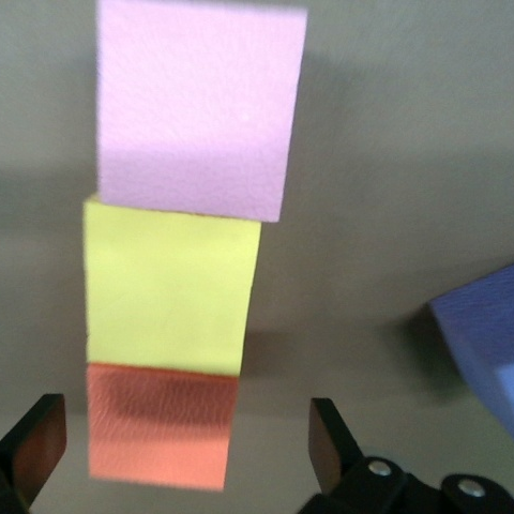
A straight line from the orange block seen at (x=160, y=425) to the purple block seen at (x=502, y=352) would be 5.5 inches long.
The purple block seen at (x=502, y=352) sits 6.4 inches from the camera.
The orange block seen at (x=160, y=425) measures 2.3 inches across.
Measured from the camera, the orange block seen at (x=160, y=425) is 6.7 inches away.
